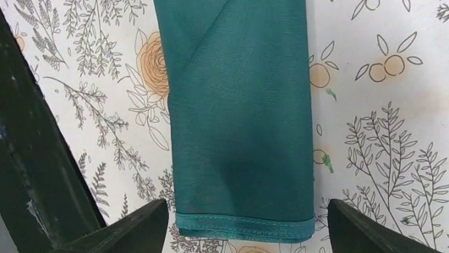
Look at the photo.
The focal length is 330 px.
**Question:** What distance lies between the cloth @ (231, 14) and the tips of the gripper in mm? Answer in JSON.
**Answer:** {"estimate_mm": 96}

